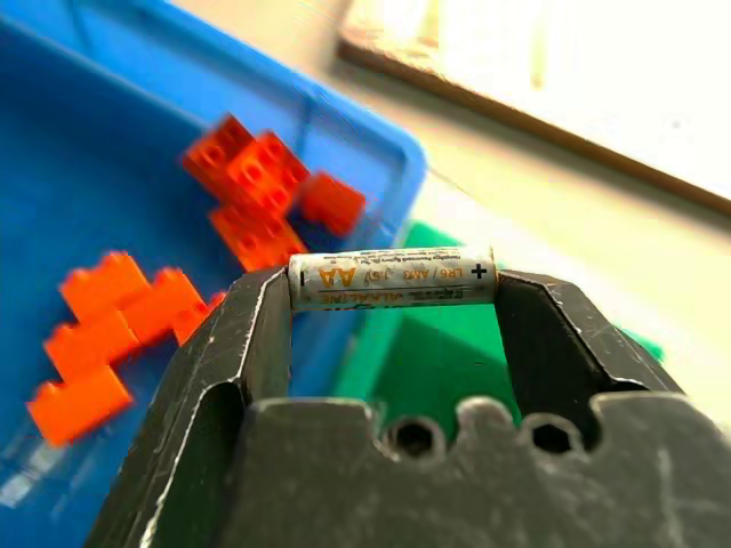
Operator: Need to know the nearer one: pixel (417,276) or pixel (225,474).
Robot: Pixel (225,474).
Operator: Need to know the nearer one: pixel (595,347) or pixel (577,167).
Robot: Pixel (595,347).
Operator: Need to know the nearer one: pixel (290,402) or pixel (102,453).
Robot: Pixel (290,402).
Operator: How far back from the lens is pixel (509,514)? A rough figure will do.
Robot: 2 inches.
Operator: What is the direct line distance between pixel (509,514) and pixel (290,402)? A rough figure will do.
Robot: 1 inch.
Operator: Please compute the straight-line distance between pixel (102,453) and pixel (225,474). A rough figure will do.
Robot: 5 inches.
